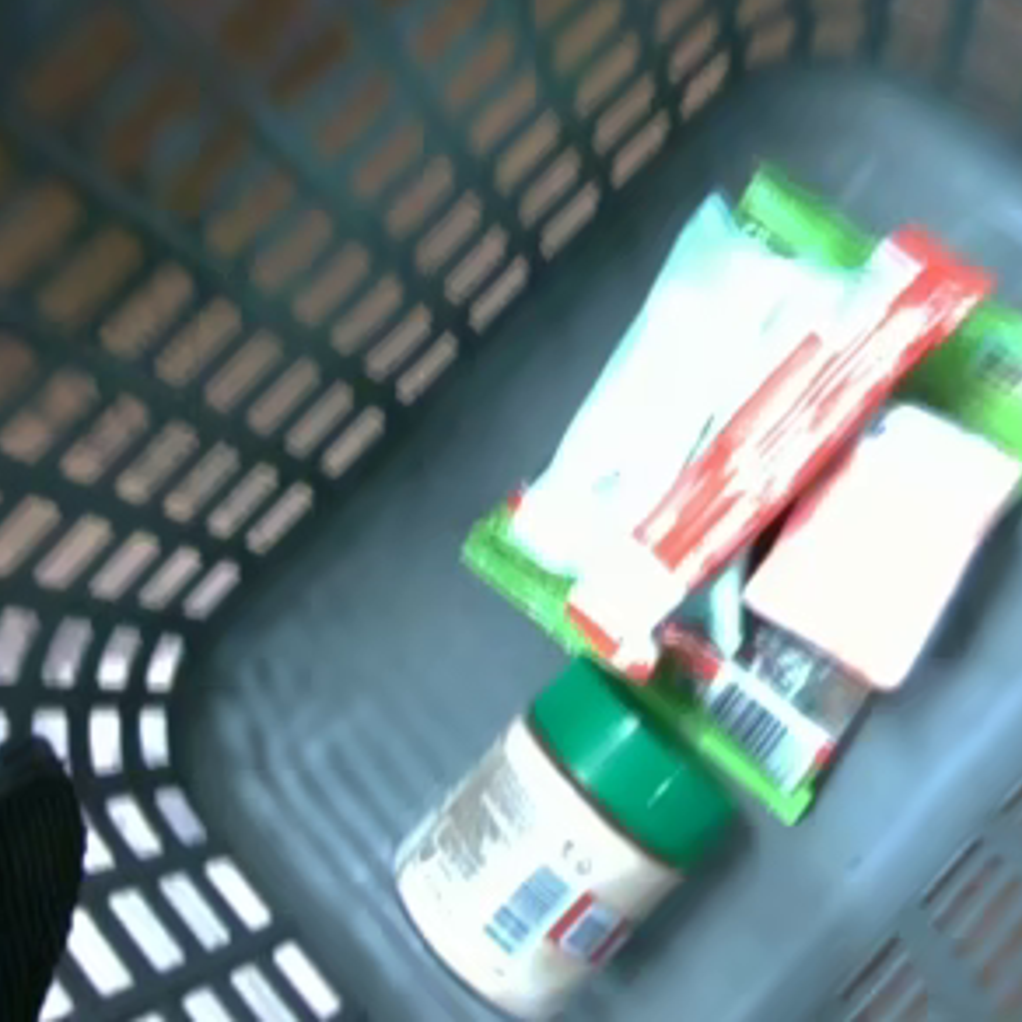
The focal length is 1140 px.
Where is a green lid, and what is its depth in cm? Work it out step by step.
Position in the image: (652, 789)
Edge pixels: (551, 683), (710, 850)
Apparent span = sqrt((710 - 551)^2 + (850 - 683)^2) = 231 px
Physical span: about 6.5 cm
Depth = focal length * physical span / apparent span = 1140 * 6.5 / 231 = 32.1 cm
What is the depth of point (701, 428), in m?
0.346
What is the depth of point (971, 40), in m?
0.364
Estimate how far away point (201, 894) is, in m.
0.344
